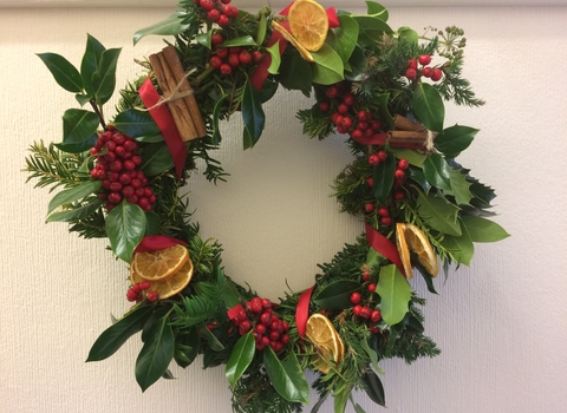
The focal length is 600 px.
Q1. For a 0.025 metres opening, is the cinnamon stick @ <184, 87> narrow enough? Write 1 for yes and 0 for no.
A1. 1

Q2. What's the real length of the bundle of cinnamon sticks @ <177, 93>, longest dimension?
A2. close to 0.086 metres

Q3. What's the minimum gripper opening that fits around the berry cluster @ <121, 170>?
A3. 0.046 metres or so.

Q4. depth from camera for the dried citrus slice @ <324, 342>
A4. Depth: 0.570 metres.

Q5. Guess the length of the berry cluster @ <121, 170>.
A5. close to 0.080 metres

